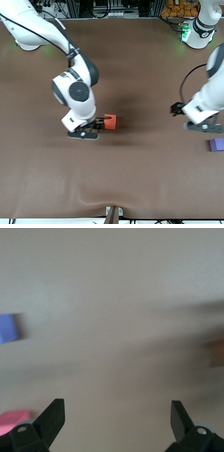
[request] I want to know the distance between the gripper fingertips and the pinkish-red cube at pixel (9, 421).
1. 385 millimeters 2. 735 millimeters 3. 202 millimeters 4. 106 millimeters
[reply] 1
